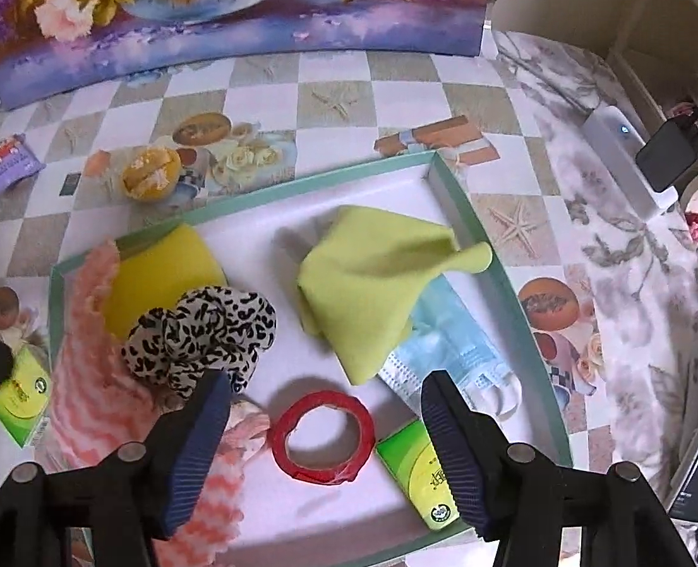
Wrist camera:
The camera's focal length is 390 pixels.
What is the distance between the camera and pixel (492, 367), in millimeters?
approximately 208 millimeters
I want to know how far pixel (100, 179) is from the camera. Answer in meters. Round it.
approximately 0.28 meters
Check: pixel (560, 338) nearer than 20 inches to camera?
yes
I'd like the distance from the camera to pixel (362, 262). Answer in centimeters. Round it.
approximately 21 centimeters
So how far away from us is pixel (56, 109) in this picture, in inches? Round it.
approximately 12 inches
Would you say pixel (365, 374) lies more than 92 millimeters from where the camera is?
yes
